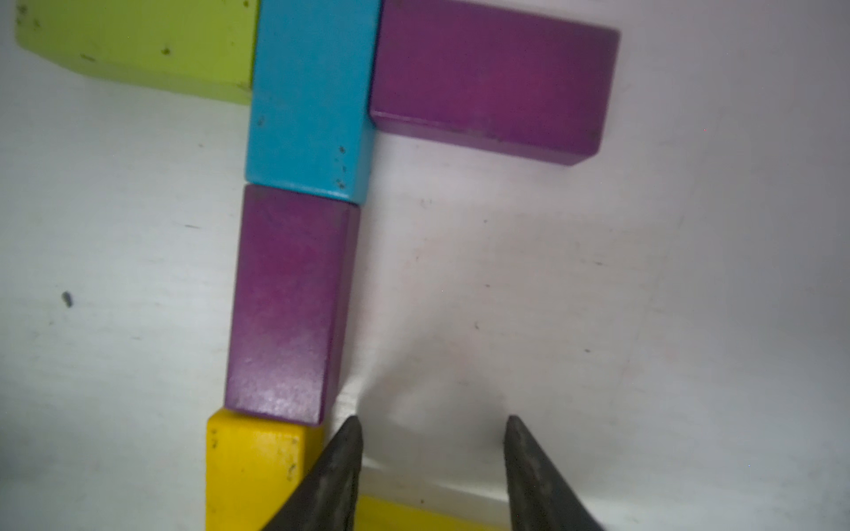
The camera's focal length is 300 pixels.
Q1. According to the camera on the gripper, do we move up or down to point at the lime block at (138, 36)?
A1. up

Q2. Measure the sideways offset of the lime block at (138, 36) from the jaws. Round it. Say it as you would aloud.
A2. left seven centimetres

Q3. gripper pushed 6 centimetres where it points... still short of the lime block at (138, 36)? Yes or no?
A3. no

